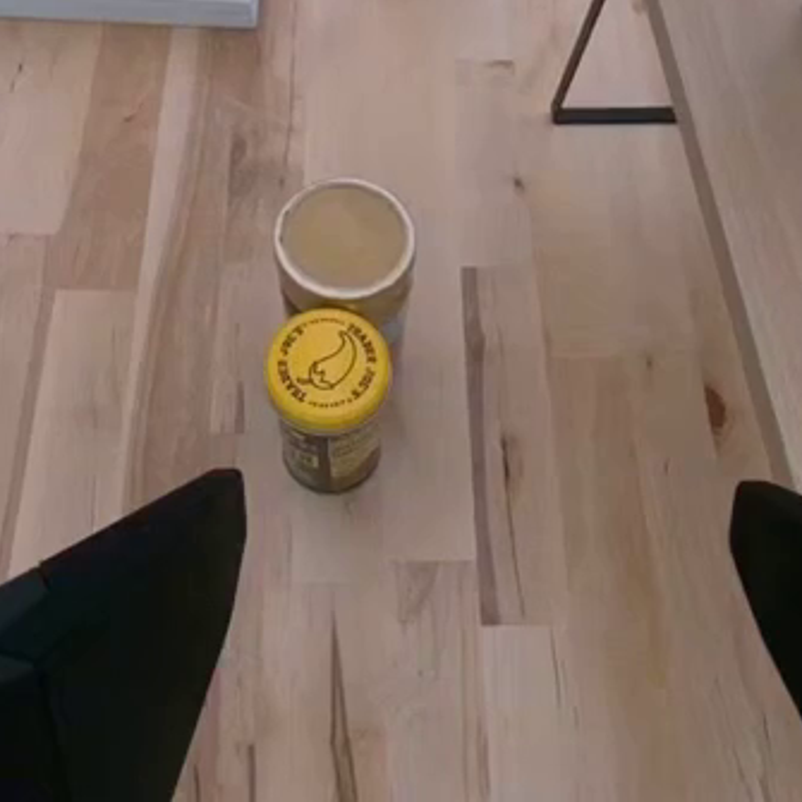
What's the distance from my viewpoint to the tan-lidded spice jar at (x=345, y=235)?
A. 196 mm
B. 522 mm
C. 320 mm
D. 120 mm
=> C.
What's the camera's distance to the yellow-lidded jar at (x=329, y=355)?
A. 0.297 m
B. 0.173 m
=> A.
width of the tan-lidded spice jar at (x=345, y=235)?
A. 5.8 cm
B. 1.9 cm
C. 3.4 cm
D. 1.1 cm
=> A.
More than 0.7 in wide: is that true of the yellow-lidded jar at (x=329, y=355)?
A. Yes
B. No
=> A.
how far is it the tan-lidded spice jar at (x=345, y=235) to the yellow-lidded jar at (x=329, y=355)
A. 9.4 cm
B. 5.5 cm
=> B.
